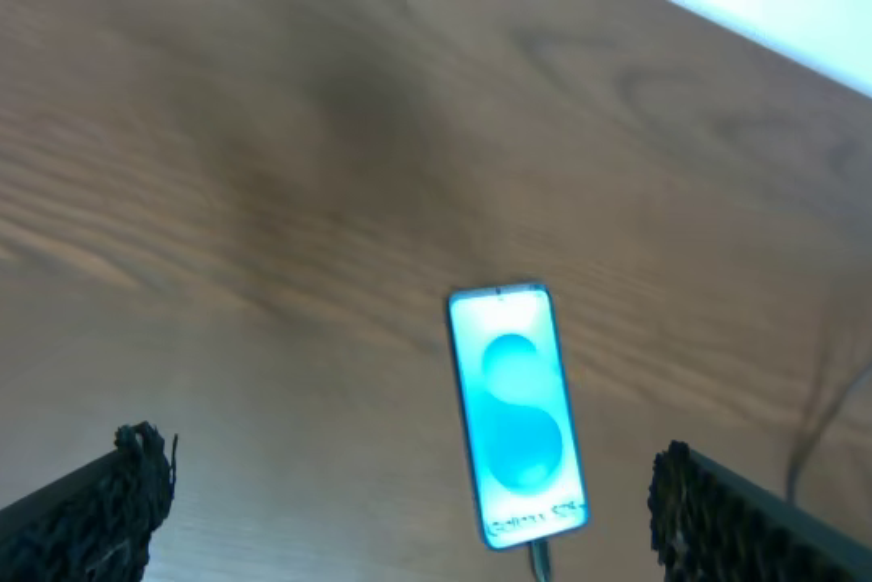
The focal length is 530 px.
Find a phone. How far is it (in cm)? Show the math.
Position in the image: (515, 411)
Opposite edges: (497, 287), (536, 537)
Size in pixels = √((536 − 497)² + (537 − 287)²) = 253 px
True size ≈ 15.8 cm
Distance = focal length × true size ÷ size in pixels = 530 × 15.8 ÷ 253 = 33.1 cm
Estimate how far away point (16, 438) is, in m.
0.257
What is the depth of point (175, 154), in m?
0.302
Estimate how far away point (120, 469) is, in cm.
8.7
